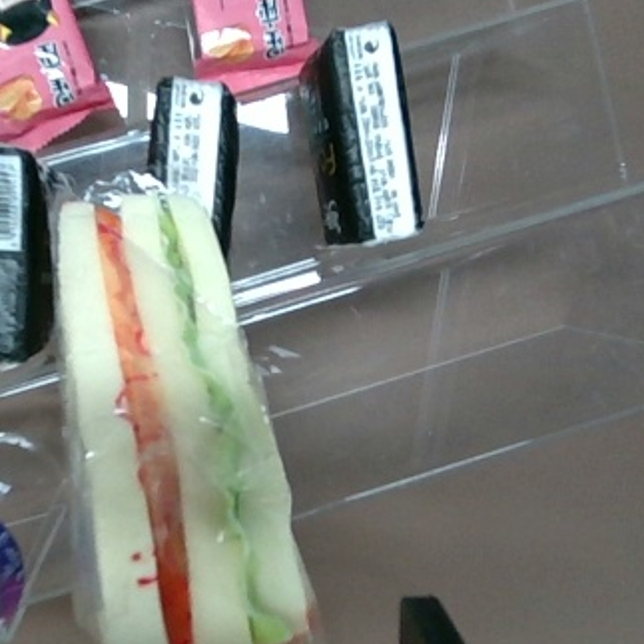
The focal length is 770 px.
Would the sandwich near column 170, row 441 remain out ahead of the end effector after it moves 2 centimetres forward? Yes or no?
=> Yes.
